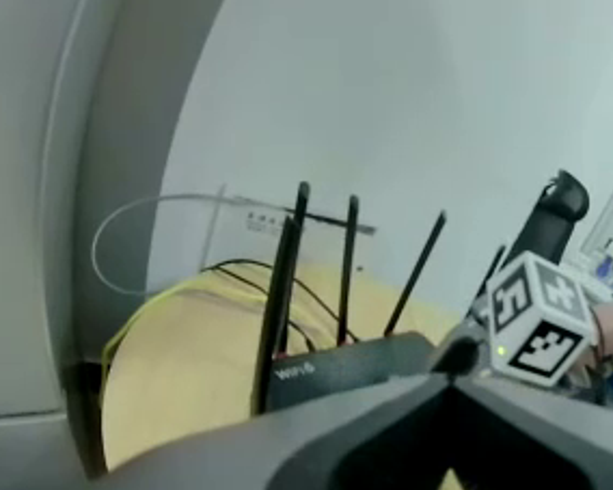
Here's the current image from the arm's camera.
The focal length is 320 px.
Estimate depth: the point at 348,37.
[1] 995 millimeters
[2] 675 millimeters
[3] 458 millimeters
3
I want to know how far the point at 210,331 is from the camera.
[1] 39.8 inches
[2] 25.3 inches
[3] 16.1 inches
3
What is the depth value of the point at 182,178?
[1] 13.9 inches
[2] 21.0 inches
2
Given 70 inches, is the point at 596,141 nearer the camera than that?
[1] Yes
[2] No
1
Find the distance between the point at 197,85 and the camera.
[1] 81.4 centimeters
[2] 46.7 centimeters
2
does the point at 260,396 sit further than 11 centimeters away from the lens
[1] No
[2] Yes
2
